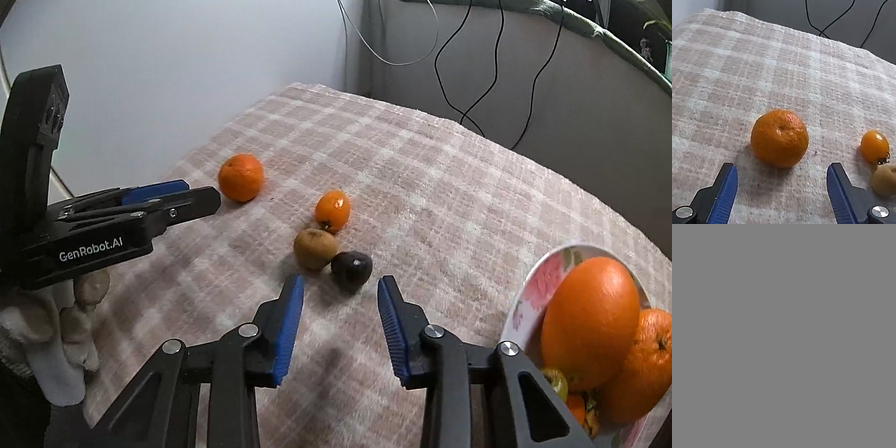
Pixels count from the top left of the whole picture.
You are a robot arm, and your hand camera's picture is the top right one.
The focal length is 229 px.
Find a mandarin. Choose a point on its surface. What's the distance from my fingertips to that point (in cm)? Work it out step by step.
Where the fingertips would meet: pixel (782, 169), depth ≈ 13.1 cm
Mandarin: pixel (779, 137), depth ≈ 14.2 cm
Forward = object depth - fingertip depth = 14.2 - 13.1 = 1.1 cm
Right of the fingertips ≈ -0.1 cm
Down from the fingertips ≈ -1.7 cm
Distance = √(forward² + right² + down²) = √(1.1² + (-0.1)² + (-1.7)²) = 2.0 cm
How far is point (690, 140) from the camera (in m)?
0.152
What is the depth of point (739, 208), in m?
0.130
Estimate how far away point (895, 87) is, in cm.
27.7
